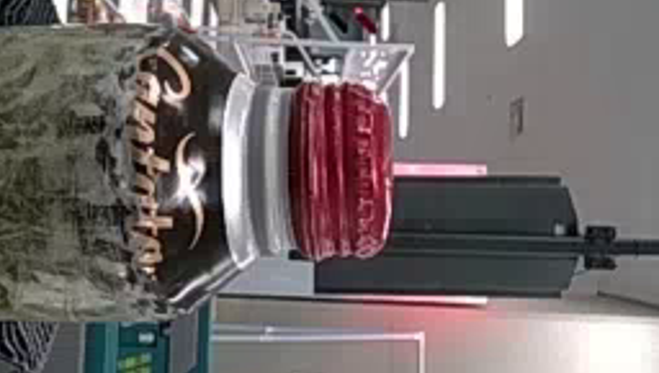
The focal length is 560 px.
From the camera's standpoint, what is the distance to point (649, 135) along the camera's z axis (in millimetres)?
2834

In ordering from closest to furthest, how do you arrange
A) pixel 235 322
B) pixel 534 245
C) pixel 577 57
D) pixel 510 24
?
pixel 534 245, pixel 235 322, pixel 577 57, pixel 510 24

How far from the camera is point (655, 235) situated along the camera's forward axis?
8.995 feet

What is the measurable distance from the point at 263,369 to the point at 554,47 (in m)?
2.906

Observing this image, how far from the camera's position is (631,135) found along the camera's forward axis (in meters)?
2.978

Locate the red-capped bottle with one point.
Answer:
(111, 173)

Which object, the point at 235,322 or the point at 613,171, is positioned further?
the point at 613,171

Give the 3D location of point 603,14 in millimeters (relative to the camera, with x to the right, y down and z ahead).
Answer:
(1548, -985, 3319)

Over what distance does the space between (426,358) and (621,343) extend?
761 millimetres

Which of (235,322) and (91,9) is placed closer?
(91,9)

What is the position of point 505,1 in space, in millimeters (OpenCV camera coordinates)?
(1423, -1517, 4684)

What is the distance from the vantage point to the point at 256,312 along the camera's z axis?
2271 mm

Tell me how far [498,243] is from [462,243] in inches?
3.66

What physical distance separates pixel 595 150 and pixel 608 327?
4.229ft

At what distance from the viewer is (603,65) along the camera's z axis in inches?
129.62

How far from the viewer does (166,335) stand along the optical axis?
0.546m

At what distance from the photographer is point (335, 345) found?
227.2 centimetres

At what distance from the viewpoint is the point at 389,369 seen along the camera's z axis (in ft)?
7.459
